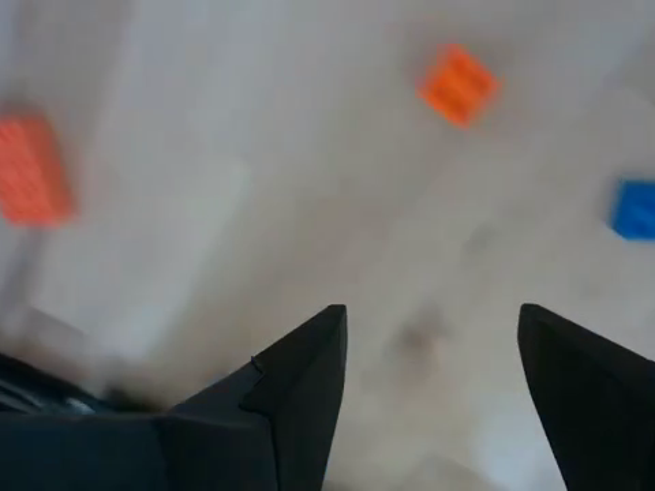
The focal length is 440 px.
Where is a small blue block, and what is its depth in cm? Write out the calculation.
Pixel: (650, 209)
Endpoints: (650, 182), (650, 240)
Apparent span = 240 − 182 = 58 px
True span ≈ 3.5 cm
Distance from the camera = focal length × true span ÷ apparent span = 440 × 3.5 ÷ 58 = 26.6 cm
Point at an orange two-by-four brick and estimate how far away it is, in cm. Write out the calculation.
Pixel: (14, 143)
Endpoints: (5, 116), (35, 224)
Apparent span = √((35 − 5)² + (224 − 116)²) = 112 px
True span ≈ 6.6 cm
Distance from the camera = focal length × true span ÷ apparent span = 440 × 6.6 ÷ 112 = 25.9 cm
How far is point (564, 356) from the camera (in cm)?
8.1
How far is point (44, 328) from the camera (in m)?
0.331
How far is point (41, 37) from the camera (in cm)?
24.1
